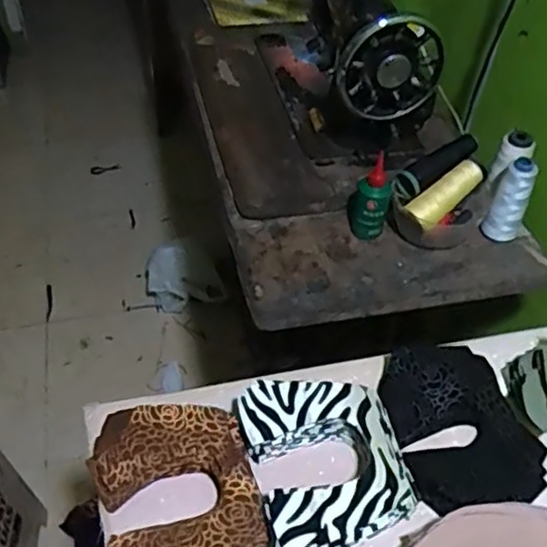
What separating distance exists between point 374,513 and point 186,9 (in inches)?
41.01

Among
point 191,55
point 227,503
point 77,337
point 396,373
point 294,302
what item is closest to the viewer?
point 227,503

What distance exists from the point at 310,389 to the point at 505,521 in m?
0.198

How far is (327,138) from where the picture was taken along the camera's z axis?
0.936 metres

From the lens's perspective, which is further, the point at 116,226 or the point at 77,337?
the point at 116,226

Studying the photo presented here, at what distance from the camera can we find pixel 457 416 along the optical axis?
0.656 metres

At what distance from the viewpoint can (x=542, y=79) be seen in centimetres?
88.3

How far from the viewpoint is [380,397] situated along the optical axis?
2.126ft

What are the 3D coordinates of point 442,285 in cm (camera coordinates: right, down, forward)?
(20.4, 1.4, 79.1)

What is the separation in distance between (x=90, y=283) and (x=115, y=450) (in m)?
1.164

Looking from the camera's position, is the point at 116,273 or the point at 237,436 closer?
the point at 237,436

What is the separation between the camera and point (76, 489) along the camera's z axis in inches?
54.49

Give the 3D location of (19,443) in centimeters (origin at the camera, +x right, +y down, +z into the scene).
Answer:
(-54.6, 36.6, 140.3)

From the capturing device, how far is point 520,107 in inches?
36.30

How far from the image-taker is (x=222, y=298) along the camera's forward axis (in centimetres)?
158.4

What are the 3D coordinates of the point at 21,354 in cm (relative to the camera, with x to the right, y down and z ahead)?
(-60.3, 19.4, 156.2)

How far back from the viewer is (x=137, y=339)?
5.193 ft

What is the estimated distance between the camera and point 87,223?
5.852 feet

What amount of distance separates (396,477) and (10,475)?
82.2 cm

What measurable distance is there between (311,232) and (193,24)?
24.87 inches

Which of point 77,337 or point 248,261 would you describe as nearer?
point 248,261

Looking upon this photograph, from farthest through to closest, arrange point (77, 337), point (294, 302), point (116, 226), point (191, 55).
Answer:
point (116, 226), point (77, 337), point (191, 55), point (294, 302)

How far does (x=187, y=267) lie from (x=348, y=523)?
1.118 m
